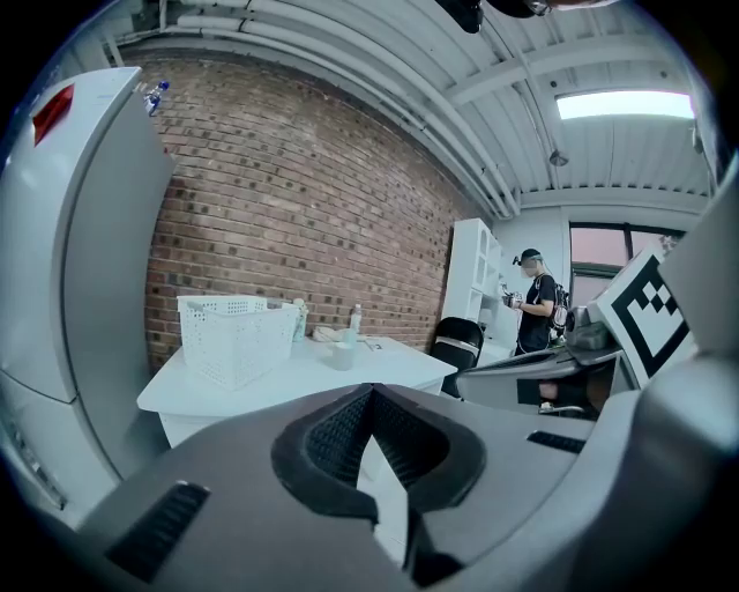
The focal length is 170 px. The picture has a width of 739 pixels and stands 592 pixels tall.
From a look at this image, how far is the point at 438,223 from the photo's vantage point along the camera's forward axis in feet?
4.948

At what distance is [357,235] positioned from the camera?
1076 millimetres

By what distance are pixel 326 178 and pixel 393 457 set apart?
1192 mm

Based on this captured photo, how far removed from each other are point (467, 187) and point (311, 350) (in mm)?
2411

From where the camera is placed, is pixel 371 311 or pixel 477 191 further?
pixel 477 191

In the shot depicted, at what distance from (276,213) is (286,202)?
0.082 meters

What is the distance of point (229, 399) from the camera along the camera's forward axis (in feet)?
1.073

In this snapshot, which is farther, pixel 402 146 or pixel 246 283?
pixel 402 146

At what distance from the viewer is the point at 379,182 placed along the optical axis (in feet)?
3.622

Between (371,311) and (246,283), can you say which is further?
(371,311)

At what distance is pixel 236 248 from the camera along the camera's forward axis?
71.6 centimetres

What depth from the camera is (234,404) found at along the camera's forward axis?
32.1 centimetres

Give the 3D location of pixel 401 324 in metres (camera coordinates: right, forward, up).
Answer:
(0.258, 1.391, -0.202)

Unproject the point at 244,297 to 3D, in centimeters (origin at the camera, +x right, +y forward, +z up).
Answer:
(-51.6, 62.9, 0.7)

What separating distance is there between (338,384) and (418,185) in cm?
157.3

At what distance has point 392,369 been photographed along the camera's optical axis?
0.737 m

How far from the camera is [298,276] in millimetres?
912

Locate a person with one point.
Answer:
(532,303)
